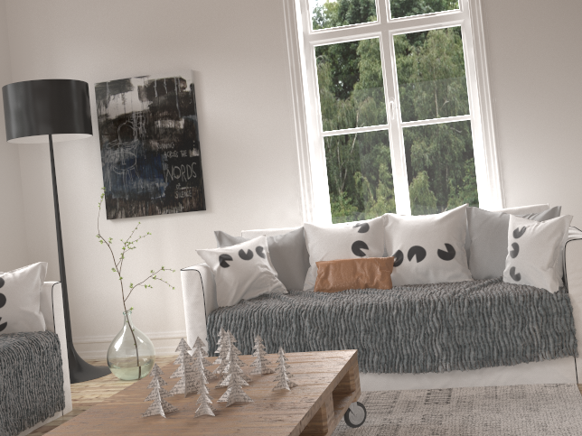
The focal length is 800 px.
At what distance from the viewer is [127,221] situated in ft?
17.4

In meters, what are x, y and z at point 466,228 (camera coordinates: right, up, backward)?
(0.93, -0.06, -4.22)

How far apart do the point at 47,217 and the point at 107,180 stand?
53 cm

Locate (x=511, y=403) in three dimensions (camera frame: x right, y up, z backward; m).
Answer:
(0.91, -0.76, -3.34)

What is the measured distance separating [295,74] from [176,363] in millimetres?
2629

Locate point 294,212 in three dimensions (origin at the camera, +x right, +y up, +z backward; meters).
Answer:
(0.02, 0.03, -5.01)

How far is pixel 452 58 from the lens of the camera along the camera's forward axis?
194 inches

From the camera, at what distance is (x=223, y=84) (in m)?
5.08

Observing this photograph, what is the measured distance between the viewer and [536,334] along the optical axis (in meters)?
3.54

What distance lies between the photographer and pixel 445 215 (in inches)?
163

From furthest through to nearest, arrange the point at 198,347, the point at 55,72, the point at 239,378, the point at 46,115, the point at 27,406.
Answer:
1. the point at 55,72
2. the point at 46,115
3. the point at 27,406
4. the point at 198,347
5. the point at 239,378

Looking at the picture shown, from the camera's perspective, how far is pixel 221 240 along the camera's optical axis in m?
4.28

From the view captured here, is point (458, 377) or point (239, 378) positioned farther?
point (458, 377)

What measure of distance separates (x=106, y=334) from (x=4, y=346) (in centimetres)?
184

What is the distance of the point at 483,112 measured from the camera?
4718 millimetres

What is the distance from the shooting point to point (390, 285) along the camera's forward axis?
400 centimetres

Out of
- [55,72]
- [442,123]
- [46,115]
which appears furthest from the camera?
[55,72]

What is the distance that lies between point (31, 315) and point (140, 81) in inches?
76.0

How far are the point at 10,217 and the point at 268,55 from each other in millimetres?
2014

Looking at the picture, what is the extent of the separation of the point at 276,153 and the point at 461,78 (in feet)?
4.06

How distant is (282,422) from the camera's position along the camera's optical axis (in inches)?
91.1

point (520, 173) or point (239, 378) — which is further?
point (520, 173)

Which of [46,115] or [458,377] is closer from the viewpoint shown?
[458,377]
